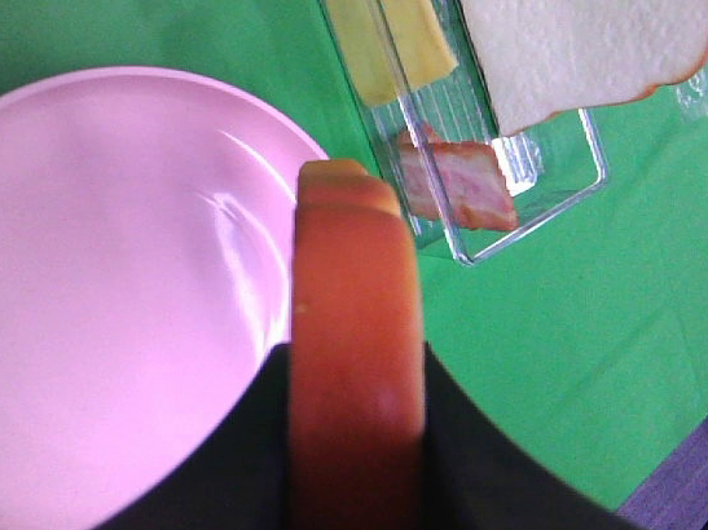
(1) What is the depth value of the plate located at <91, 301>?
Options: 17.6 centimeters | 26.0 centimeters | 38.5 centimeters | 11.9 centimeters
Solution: 26.0 centimeters
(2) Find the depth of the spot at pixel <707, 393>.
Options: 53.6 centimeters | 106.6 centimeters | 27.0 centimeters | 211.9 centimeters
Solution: 53.6 centimeters
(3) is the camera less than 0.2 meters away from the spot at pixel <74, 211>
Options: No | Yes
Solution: No
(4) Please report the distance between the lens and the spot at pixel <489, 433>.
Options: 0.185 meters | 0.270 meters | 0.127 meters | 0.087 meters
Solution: 0.087 meters
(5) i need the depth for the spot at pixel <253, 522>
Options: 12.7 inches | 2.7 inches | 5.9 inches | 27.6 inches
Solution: 2.7 inches
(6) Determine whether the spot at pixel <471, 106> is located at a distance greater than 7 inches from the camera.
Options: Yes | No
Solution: Yes
